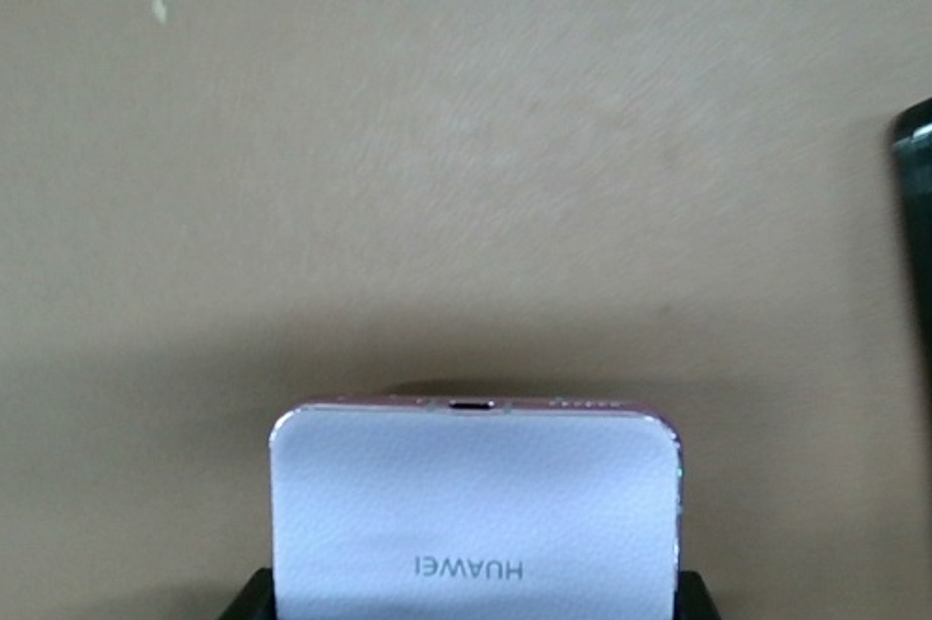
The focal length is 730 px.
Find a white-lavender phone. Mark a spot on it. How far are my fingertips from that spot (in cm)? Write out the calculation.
Where the fingertips would meet: pixel (477, 595), depth ≈ 16.4 cm
White-lavender phone: pixel (477, 551), depth ≈ 13.1 cm
Ahead = object depth - fingertip depth = 13.1 - 16.4 = -3.3 cm
Right of the fingertips ≈ 0.2 cm
Down from the fingertips ≈ -2.1 cm
Total distance = √(ahead² + right² + down²) = √((-3.3)² + 0.2² + (-2.1)²) = 3.9 cm
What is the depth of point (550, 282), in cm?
15.2
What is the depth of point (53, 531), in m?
0.152
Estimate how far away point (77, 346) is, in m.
0.149
